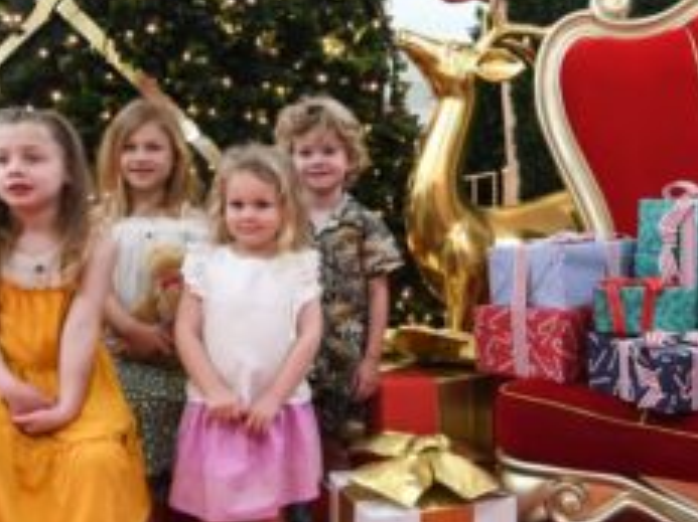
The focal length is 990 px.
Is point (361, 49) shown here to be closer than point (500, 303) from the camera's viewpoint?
No

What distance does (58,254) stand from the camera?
2.31 meters

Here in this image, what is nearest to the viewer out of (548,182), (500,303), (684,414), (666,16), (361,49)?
(684,414)

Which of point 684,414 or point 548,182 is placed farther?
point 548,182

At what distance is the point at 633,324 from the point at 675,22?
1.35m

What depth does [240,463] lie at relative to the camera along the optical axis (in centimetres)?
231

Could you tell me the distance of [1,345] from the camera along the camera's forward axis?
7.58 ft

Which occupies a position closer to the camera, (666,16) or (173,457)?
(173,457)

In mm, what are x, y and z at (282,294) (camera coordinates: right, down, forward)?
(-154, 83, 2418)

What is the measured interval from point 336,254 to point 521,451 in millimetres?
831

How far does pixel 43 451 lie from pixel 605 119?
2048 mm

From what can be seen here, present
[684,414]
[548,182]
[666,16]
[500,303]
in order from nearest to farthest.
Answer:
[684,414] < [500,303] < [666,16] < [548,182]

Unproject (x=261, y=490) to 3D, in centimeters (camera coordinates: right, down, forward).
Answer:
(-20, 54, 231)

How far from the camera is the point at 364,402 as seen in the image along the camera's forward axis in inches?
116

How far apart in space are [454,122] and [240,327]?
49.6 inches

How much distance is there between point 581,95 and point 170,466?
5.87ft

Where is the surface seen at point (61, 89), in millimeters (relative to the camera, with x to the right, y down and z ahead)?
(-981, -593, 3578)

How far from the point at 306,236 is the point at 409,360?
860 millimetres

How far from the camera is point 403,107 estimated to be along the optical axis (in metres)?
4.11

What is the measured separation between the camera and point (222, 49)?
367 cm

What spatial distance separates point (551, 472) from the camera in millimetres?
2281

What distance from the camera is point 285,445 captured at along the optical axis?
238 centimetres

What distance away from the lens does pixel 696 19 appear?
10.3 feet
